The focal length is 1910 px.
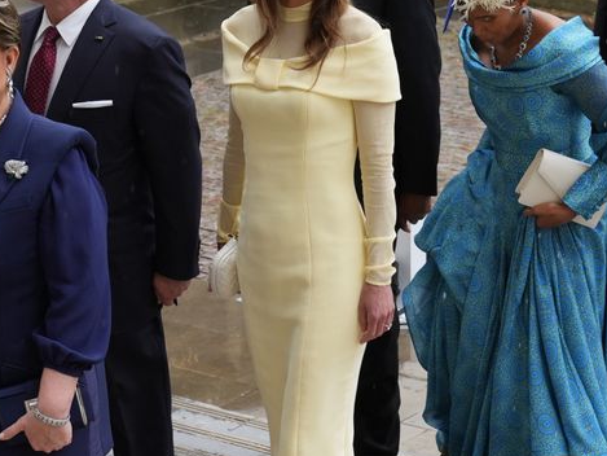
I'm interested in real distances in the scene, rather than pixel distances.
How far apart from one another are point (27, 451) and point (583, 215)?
179 centimetres

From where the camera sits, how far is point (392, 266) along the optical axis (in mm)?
4233

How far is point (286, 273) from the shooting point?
4.15 metres

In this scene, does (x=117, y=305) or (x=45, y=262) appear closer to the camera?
(x=45, y=262)

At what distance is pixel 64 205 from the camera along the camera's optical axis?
350 cm

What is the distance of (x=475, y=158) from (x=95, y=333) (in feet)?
5.92

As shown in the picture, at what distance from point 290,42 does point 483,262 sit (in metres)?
1.12

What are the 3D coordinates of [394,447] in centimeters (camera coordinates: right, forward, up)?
(25, 532, -61)

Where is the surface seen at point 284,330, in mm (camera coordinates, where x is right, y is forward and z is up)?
(-43, 4194, -227)

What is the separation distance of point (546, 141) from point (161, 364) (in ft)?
3.67

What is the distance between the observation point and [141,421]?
4614 mm

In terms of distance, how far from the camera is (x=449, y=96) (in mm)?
10622

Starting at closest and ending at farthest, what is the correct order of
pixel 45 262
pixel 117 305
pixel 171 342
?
1. pixel 45 262
2. pixel 117 305
3. pixel 171 342

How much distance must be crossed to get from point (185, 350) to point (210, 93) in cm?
410

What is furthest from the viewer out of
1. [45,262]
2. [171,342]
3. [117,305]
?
[171,342]

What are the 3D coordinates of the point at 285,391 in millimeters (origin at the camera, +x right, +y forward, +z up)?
(-40, 4217, -363)

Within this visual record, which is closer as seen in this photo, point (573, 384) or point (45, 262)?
point (45, 262)

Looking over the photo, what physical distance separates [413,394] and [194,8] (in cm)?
760

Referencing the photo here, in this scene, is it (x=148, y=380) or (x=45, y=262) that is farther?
(x=148, y=380)

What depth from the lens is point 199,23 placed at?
12933mm

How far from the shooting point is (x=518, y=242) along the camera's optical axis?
16.1 ft

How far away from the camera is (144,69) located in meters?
4.36

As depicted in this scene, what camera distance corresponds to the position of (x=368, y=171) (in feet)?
13.5
